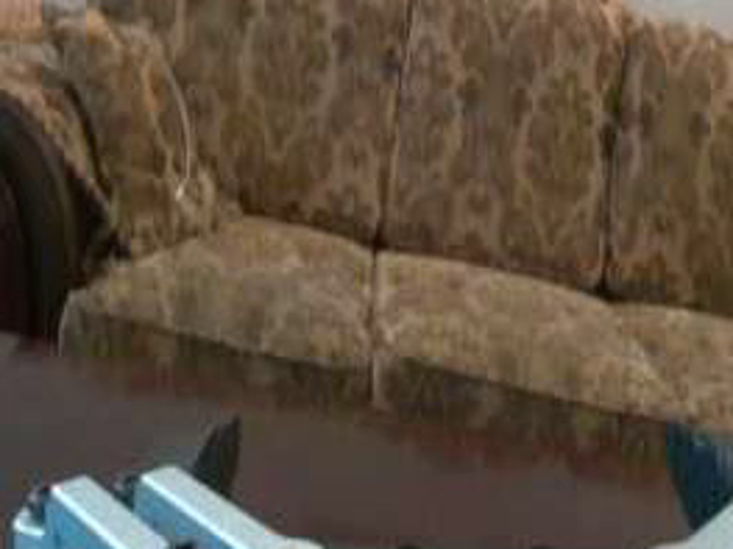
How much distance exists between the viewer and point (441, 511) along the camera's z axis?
995 millimetres

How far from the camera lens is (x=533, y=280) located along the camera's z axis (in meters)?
2.097

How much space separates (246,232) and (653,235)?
3.157 ft

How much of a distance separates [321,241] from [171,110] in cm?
38.9

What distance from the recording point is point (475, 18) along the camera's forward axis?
7.070ft

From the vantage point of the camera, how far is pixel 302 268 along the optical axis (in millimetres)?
1812

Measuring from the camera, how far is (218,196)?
203.8 cm

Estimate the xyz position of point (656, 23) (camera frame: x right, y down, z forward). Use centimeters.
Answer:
(72.3, -47.0, 218.6)

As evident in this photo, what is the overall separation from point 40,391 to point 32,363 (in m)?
0.066

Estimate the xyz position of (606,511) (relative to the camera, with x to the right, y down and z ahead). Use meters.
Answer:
(0.278, 0.202, 1.061)

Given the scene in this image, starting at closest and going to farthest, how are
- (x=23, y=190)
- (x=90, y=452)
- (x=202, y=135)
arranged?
(x=90, y=452), (x=23, y=190), (x=202, y=135)

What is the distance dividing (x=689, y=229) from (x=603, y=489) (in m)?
1.175

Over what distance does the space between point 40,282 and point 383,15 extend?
0.946 meters

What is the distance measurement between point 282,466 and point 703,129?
1494 mm

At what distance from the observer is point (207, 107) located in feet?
6.907

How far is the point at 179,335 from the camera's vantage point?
1566 mm

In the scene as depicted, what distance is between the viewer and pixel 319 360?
1.578 m

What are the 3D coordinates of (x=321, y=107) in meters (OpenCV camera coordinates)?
(-0.103, -0.301, 2.130)

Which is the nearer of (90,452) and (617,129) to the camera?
(90,452)

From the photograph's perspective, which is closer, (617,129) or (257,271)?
(257,271)

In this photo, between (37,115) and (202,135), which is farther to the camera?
(202,135)

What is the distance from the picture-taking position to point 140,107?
1.759m

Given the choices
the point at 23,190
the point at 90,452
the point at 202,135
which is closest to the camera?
the point at 90,452
